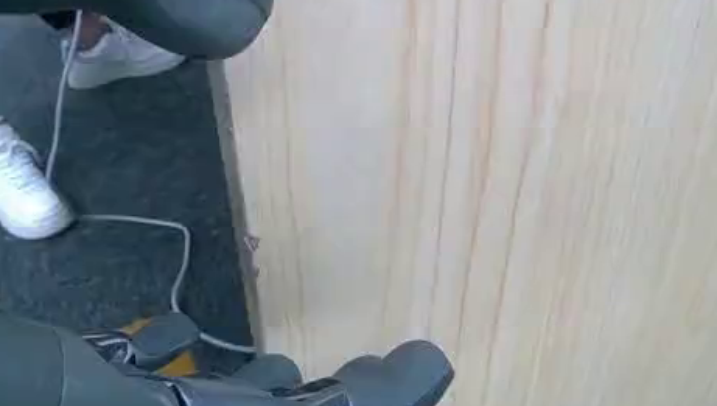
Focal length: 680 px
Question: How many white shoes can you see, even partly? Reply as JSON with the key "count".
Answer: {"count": 2}

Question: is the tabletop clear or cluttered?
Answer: clear, nothing on it

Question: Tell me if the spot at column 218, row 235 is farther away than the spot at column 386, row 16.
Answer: yes

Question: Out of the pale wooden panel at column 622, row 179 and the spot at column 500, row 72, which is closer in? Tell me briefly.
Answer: The spot at column 500, row 72 sits closer.

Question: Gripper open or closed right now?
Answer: The gripper is open, with a wide gap between its dark grey fingers.

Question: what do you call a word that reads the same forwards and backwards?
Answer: It's called a palindrome.

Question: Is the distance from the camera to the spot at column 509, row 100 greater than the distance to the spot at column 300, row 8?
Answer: yes

